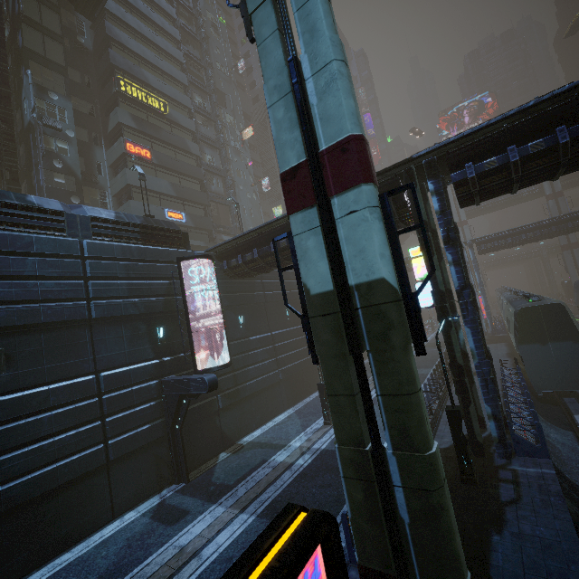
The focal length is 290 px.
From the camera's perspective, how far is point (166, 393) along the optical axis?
1407 centimetres

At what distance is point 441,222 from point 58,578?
1821 cm

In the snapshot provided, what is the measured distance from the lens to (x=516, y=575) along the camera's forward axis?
6.56 m

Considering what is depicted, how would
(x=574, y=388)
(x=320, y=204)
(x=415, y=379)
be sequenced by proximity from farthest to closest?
(x=574, y=388) → (x=320, y=204) → (x=415, y=379)

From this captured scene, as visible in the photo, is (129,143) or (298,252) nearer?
(298,252)

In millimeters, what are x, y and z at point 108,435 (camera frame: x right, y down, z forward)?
(-7626, 6143, 12172)

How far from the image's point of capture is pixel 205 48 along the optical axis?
40.3 meters

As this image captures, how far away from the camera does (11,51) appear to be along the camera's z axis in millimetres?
24172

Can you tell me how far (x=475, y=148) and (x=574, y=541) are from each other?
12.1 metres

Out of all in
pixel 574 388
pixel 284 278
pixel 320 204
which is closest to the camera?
pixel 320 204

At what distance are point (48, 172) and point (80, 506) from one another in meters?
23.2

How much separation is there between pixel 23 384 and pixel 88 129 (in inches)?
1029

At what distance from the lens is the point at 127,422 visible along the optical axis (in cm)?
1281

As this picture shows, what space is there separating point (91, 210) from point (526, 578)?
19.9 meters

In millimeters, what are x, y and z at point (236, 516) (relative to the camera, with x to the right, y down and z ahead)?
(-1942, 8317, 10625)

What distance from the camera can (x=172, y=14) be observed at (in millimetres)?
35094

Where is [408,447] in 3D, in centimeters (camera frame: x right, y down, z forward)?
(234, 310, 568)

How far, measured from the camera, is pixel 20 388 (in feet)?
34.8

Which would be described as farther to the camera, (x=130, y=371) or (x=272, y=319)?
(x=272, y=319)

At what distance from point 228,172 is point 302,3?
125ft

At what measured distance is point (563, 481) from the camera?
31.4ft

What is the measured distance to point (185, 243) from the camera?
1795 cm

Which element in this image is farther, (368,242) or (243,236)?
(243,236)
